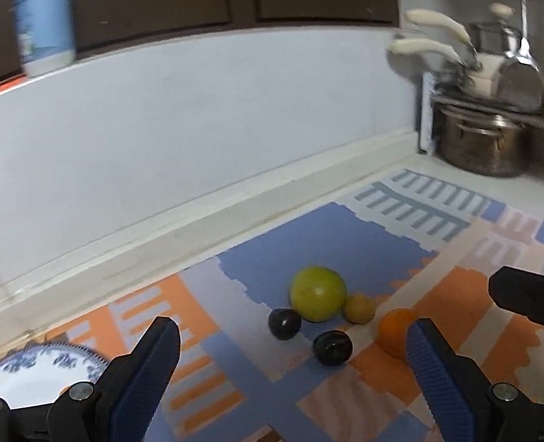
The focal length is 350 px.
Pixel (14,97) is further than pixel (125,425) by how much, in m? Roughly is fine. Tell me briefly.
It's 0.18 m farther away.
depth from camera for pixel (347,33)
(in m) Roughly is fine. Tell me briefly.
Approximately 0.46 m.
Depth comparison between pixel (38,8) and pixel (314,55): which is farther? Tell me briefly.
Pixel (314,55), I'd say.
Which one is deeper in the image, pixel (316,75) or pixel (46,3)? Tell me briefly.
Pixel (316,75) is the more distant one.
Please determine how far apart pixel (314,55) and pixel (125,425) are. (in m) Roughly is fine. Tell me briefly.
Around 0.47 m.
